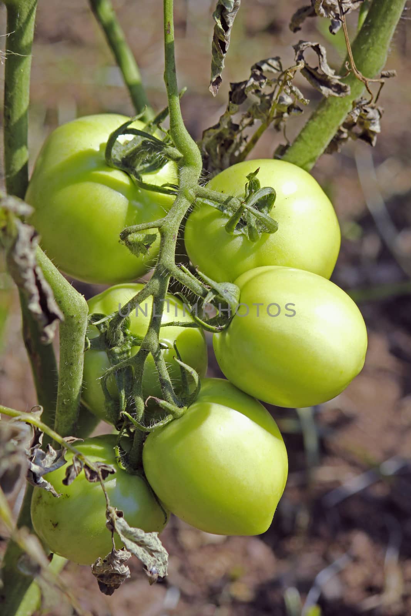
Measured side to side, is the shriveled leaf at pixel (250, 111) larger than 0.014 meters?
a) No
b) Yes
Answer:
b
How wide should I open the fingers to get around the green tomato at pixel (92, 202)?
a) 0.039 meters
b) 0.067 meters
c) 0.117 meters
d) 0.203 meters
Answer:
b
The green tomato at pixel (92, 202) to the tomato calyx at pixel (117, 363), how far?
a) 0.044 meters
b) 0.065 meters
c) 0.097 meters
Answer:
b
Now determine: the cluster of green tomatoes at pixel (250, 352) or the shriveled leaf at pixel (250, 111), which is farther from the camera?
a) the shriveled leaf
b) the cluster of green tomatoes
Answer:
a
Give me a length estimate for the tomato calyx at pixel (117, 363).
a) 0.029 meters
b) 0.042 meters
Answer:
b
